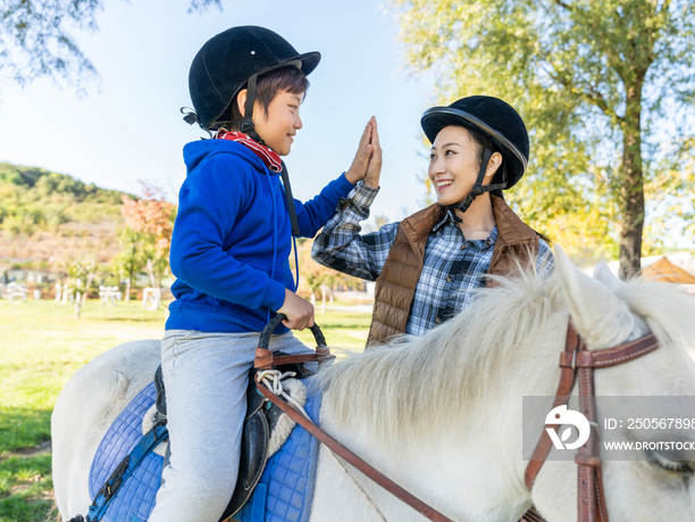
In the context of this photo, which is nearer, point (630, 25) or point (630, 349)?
point (630, 349)

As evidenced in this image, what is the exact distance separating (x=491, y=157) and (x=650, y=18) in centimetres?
665

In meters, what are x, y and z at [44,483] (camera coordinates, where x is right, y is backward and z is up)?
(-3.23, -4.98, -2.38)

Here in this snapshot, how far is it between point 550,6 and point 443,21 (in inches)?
78.7

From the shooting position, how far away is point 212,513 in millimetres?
1510

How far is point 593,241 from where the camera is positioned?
13.5 m

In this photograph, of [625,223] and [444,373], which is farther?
[625,223]

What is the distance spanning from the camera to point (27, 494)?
4.70 meters

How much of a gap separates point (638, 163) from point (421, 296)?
658cm

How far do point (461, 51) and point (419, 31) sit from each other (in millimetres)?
1420

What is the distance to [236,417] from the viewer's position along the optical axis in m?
1.61

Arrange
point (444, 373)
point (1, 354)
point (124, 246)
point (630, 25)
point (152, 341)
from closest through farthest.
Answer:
point (444, 373) → point (152, 341) → point (630, 25) → point (1, 354) → point (124, 246)

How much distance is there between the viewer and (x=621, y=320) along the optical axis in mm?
1173

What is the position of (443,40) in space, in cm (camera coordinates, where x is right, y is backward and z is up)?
(193, -948, 443)

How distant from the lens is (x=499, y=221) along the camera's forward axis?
244 centimetres

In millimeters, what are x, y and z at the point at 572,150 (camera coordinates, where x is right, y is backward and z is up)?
(4045, -8481, 1978)

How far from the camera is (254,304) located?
5.53ft

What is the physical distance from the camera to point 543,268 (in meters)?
1.41

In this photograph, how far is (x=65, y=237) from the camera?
7586 cm

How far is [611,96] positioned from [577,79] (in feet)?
2.09

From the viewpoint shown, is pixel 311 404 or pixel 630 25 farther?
pixel 630 25

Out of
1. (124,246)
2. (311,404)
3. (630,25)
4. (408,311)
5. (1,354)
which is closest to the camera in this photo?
(311,404)

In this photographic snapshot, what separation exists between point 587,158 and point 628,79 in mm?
1534
